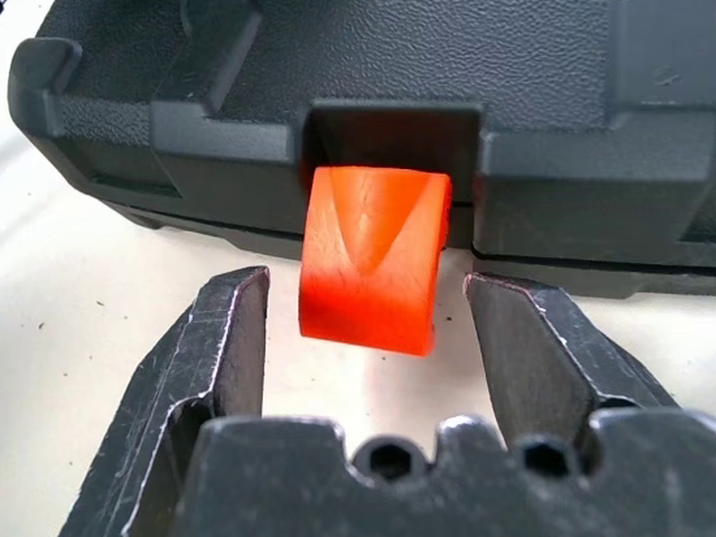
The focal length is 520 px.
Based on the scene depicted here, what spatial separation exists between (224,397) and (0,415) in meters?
0.133

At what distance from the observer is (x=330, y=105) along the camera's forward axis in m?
0.105

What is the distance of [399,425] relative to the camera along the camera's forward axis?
0.134 meters

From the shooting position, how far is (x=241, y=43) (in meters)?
0.120

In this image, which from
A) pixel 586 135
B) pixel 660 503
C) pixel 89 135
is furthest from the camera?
pixel 89 135

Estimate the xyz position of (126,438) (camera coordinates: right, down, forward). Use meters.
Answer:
(-0.027, 0.020, 0.059)

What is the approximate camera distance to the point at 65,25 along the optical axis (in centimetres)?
14.6

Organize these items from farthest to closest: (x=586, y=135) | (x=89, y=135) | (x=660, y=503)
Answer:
(x=89, y=135) > (x=586, y=135) > (x=660, y=503)

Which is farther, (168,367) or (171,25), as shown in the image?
(171,25)

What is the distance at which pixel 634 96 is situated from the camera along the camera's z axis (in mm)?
90

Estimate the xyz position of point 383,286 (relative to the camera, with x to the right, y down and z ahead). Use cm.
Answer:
(0.5, 0.4, 9.9)

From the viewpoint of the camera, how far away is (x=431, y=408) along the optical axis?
134 millimetres

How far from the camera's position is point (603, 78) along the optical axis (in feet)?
0.306

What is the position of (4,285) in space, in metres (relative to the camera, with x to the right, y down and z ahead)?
(-0.128, 0.006, 0.177)

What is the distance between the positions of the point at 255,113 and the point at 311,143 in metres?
0.014

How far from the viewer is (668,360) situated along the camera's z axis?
12.5 cm

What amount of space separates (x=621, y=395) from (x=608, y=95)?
0.182 ft

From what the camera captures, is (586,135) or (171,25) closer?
(586,135)

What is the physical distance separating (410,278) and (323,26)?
62 mm

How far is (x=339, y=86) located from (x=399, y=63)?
13 millimetres

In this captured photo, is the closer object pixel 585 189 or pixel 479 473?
pixel 479 473

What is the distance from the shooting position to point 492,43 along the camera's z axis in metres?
0.101
